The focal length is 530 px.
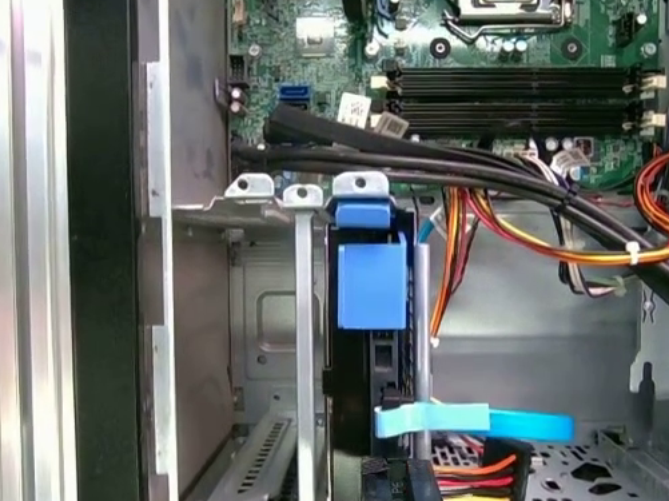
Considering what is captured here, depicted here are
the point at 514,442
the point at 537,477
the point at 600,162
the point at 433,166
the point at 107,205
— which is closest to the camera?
the point at 107,205

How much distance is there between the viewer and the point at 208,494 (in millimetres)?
217

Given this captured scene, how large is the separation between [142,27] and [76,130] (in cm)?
3.5

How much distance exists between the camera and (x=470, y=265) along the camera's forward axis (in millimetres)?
317

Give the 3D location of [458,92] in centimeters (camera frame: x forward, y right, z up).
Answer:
(29.7, 7.0, 8.8)

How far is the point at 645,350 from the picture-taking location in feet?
0.830

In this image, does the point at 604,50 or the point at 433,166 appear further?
the point at 604,50

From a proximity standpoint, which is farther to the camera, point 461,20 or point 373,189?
point 461,20

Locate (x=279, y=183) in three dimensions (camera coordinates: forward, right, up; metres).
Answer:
(0.302, -0.030, 0.037)

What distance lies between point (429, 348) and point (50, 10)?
31.6 cm

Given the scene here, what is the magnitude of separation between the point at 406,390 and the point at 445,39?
8.46 inches

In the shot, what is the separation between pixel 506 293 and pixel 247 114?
7.34 inches

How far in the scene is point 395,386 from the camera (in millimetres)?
167

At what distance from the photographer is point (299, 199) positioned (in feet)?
0.540

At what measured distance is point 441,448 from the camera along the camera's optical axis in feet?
0.969

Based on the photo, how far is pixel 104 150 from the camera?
0.152m

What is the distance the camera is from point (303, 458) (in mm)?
170
